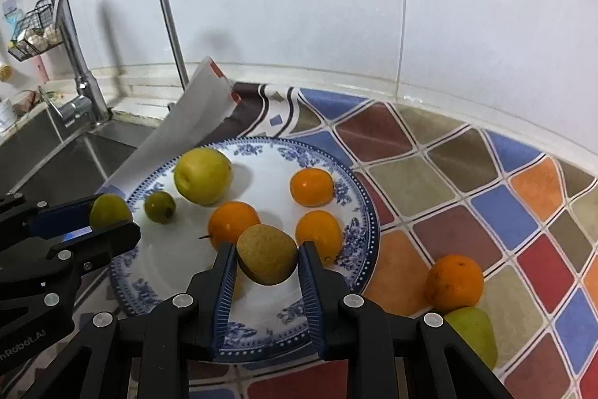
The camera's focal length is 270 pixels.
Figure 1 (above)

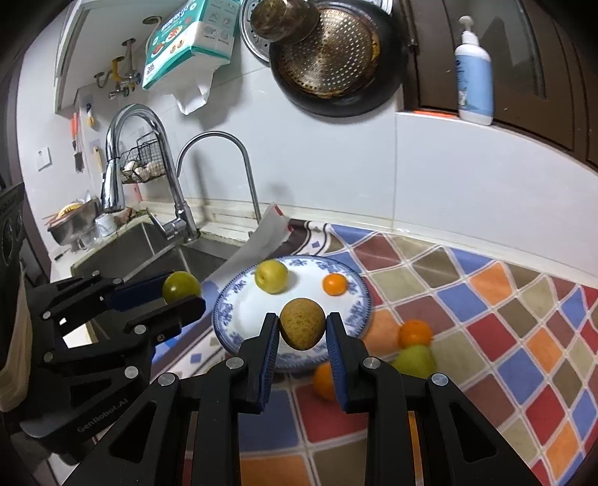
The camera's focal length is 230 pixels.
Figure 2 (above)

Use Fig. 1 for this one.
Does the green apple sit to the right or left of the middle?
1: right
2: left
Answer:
2
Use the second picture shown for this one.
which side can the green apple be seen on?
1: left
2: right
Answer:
2
